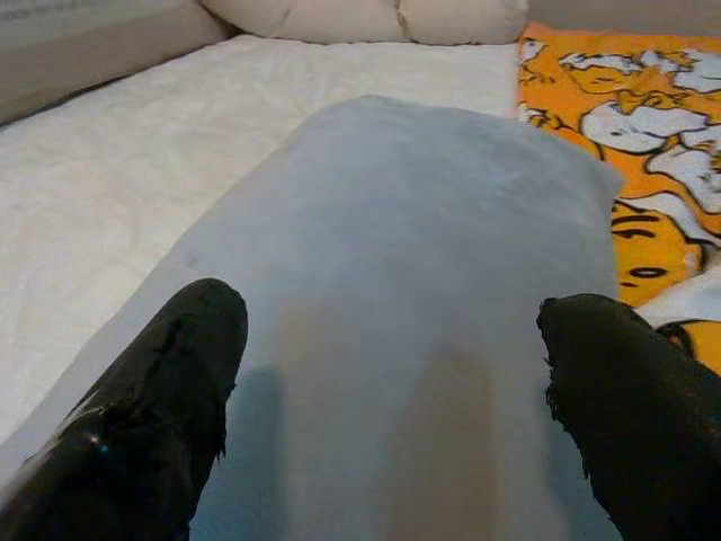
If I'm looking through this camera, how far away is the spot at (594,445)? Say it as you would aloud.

Eight centimetres

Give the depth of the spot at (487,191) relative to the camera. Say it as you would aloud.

Twenty centimetres

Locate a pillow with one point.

(407,237)

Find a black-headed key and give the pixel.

No black-headed key visible

